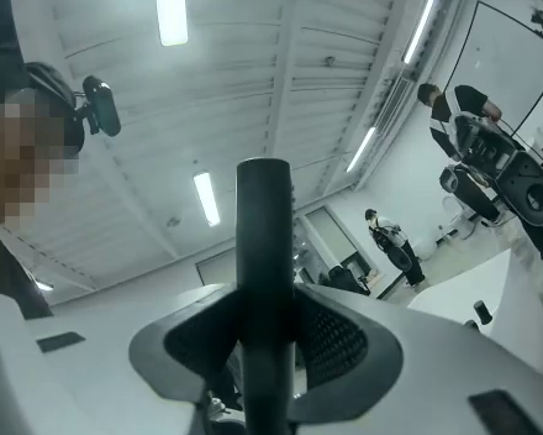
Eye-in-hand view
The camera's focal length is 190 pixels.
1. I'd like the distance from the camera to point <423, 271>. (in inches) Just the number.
115.2
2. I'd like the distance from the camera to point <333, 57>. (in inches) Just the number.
65.5
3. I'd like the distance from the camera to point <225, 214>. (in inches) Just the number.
127.9
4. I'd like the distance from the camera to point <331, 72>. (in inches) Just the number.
72.8
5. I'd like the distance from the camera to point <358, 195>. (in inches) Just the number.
188.0
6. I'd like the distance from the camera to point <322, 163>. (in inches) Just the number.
140.3
